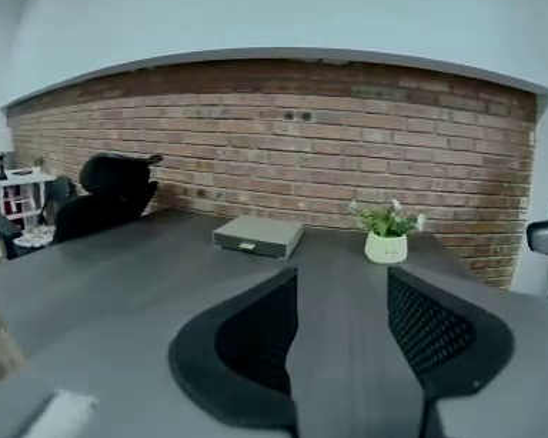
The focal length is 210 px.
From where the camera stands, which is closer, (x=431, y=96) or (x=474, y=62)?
(x=474, y=62)

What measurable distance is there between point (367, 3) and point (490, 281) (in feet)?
4.32

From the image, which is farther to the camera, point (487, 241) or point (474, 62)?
point (487, 241)

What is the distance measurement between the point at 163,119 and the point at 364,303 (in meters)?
1.10

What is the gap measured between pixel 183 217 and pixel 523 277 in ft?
5.05

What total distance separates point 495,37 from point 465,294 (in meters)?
0.89

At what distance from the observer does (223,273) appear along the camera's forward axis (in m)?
0.56

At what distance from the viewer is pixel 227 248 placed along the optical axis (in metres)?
0.68

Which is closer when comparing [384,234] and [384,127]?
[384,234]

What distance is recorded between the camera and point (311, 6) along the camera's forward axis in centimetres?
51.8

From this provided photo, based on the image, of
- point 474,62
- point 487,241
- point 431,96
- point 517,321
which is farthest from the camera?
point 487,241

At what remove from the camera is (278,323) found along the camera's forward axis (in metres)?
0.09

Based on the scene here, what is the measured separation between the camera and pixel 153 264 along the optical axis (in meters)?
0.58

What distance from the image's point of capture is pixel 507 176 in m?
0.55

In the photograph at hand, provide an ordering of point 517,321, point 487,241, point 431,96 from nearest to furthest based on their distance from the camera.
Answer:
point 517,321 → point 431,96 → point 487,241

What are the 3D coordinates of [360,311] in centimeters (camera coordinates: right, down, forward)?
(15.7, 18.9, 39.9)

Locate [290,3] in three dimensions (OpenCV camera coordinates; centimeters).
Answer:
(-0.1, -74.6, 53.8)

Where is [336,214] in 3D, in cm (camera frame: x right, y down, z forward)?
(23.8, -1.2, 82.5)

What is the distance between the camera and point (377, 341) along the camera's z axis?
324 mm

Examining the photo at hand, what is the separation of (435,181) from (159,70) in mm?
1376

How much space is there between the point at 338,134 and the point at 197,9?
0.80m

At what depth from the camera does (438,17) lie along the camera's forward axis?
37.8 centimetres

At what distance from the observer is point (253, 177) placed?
89.0cm
